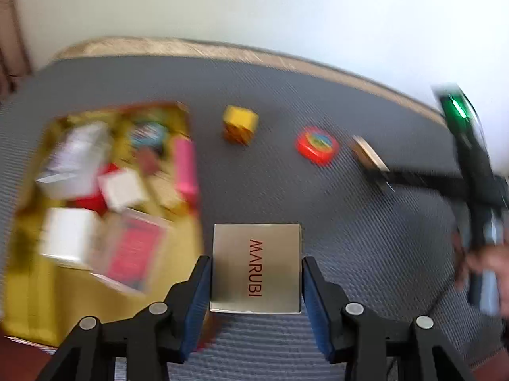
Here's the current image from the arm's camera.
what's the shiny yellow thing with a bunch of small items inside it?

it's a gold-coloured tray or open box.

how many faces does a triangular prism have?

five faces

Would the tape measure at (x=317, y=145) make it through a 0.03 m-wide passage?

nope

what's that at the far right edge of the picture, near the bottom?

it's someone's hand holding a gripper device.

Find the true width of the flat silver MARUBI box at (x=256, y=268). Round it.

approximately 0.04 m

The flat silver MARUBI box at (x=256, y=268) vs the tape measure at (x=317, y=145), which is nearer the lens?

the flat silver MARUBI box

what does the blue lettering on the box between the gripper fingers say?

the lettering is actually red, and it says marubi.

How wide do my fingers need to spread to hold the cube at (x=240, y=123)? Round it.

approximately 0.04 m

